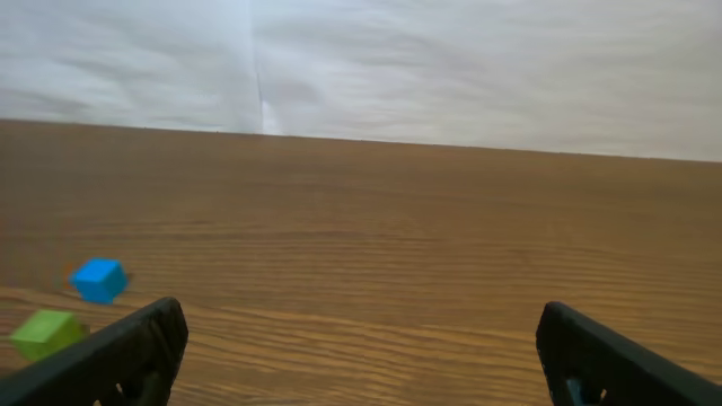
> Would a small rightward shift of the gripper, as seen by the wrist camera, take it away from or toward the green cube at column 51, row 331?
away from
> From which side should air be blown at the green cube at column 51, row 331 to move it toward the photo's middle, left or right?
left
